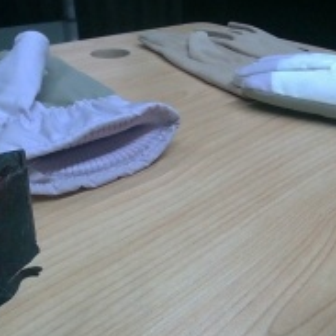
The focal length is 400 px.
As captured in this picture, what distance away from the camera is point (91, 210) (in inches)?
8.80

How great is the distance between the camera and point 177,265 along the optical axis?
0.19 m

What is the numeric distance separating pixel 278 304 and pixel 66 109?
0.18 m

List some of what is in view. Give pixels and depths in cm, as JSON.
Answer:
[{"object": "grey palm", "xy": [68, 85], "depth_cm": 32.2}]

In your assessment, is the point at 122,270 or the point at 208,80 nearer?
the point at 122,270

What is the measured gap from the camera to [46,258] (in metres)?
0.19

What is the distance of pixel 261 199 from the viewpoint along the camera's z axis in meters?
0.23

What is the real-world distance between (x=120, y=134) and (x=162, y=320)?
134 millimetres

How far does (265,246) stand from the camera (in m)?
0.20

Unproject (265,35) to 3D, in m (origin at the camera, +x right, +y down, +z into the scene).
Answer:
(0.132, -0.179, 0.528)

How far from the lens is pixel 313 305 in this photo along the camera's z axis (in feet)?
0.54

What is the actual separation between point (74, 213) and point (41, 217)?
0.056 ft

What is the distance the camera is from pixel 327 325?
15.6cm

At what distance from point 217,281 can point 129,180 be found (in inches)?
3.78

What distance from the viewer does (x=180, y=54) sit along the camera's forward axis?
18.78 inches

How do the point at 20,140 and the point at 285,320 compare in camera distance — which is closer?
the point at 285,320

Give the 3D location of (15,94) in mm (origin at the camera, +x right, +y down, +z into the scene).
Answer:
(-103, -50, 273)

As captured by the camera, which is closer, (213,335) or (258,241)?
(213,335)
